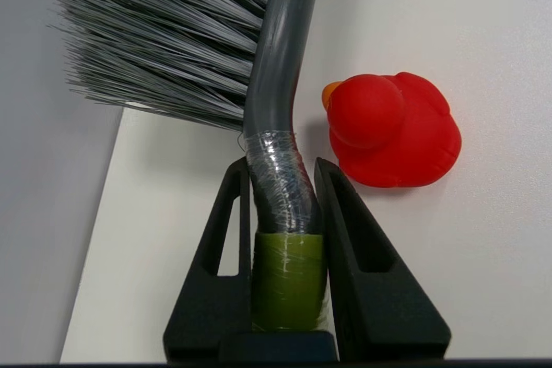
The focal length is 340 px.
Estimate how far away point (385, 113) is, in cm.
12.0
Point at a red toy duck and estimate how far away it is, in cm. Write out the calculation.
Pixel: (395, 140)
Opposite edges: (383, 75), (404, 186)
Apparent size = sqrt((404 - 383)**2 + (186 - 75)**2) = 113 px
Physical size ~ 4.5 cm
Distance from the camera = focal length * physical size / apparent size = 340 * 4.5 / 113 = 13.5 cm
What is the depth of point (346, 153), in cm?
14.4
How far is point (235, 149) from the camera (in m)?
0.193
